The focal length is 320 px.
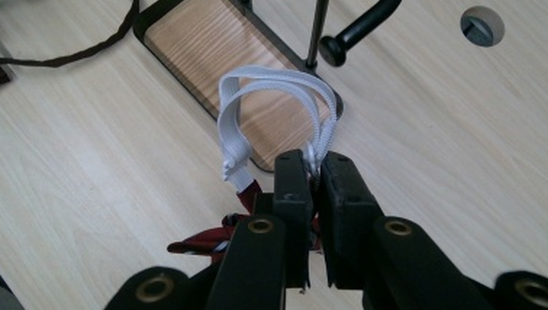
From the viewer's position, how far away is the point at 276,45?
311mm

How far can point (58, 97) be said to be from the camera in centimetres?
31.0

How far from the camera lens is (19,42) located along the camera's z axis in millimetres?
319

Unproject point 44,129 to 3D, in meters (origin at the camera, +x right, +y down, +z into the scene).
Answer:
(-0.220, -0.024, 0.304)

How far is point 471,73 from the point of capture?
326 mm

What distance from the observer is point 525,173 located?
308 millimetres

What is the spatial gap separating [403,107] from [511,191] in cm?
13.3

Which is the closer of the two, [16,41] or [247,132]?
[247,132]

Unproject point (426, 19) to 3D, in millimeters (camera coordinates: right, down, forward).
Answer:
(166, -148, 336)

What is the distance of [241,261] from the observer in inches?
2.42

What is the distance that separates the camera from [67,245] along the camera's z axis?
28.5 cm

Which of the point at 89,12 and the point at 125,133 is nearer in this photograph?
the point at 125,133

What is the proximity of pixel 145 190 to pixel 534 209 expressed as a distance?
37.5 cm

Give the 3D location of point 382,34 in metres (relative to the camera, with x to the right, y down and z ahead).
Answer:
(0.115, -0.129, 0.332)

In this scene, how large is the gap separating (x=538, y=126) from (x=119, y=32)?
0.437 meters

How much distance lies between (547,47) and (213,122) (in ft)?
1.202

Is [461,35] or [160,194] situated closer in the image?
[160,194]

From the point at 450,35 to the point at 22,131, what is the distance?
0.445 metres

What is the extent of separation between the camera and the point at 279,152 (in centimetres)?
29.6

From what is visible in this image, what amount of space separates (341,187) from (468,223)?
0.279 metres

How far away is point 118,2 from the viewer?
0.328 meters
